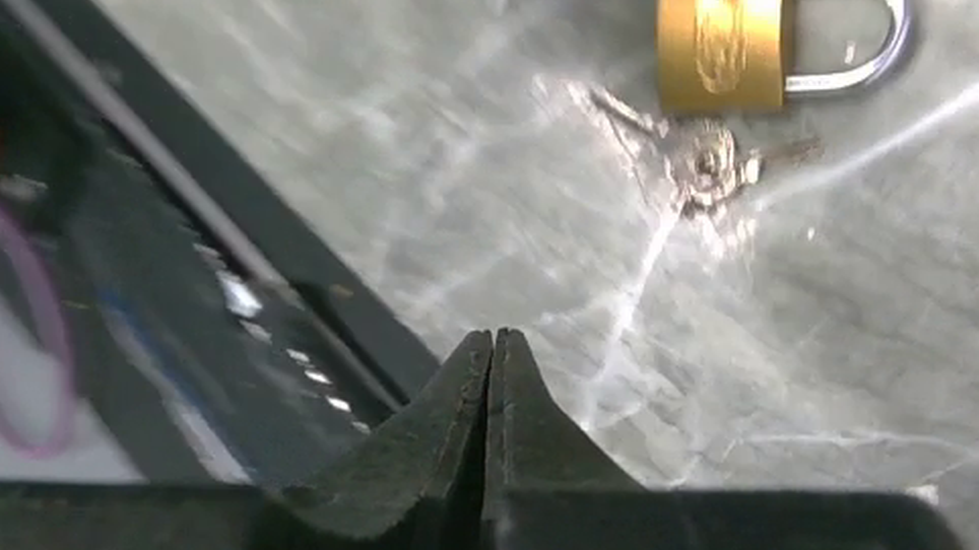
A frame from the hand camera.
depth to the brass padlock located at (722,23) ... 19.0cm
the brass padlock located at (722,23) lateral side ... Right
